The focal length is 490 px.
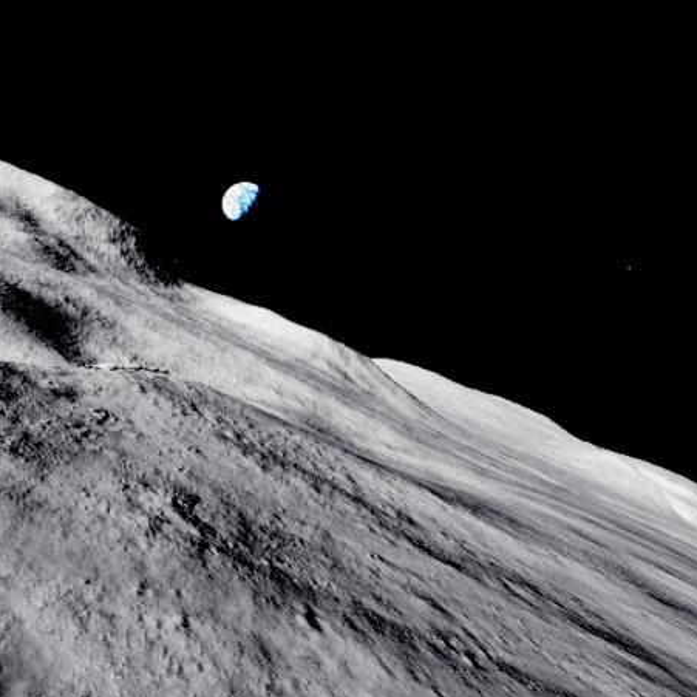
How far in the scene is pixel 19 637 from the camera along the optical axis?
9.43 metres

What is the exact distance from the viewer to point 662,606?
131 feet

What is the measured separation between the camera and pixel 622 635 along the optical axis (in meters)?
27.3

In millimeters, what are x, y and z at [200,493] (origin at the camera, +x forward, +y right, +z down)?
(22531, -6872, 6773)

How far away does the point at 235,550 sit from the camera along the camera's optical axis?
17.6m

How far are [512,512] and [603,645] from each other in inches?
1631

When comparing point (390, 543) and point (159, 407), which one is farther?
point (159, 407)

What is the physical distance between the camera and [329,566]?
1978cm

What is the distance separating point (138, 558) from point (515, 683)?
12.3 metres

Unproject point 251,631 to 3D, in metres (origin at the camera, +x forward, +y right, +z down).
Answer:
(12.77, -2.56, 7.39)

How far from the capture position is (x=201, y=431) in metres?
34.2

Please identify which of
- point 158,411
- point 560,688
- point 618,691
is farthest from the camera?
point 158,411

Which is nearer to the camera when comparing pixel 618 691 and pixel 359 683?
pixel 359 683

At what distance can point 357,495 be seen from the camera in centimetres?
3492

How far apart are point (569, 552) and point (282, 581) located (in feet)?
131

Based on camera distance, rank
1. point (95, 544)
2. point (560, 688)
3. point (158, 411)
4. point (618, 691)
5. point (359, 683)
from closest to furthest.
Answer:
point (359, 683) < point (95, 544) < point (560, 688) < point (618, 691) < point (158, 411)

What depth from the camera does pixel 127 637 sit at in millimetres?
10594

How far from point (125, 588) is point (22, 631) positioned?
2.95 metres

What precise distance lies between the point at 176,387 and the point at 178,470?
79.8 feet

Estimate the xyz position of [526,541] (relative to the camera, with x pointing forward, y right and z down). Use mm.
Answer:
(43693, 15360, 16998)

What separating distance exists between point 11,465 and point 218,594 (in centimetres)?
961

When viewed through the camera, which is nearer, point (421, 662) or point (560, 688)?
point (421, 662)

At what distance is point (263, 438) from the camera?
40646mm
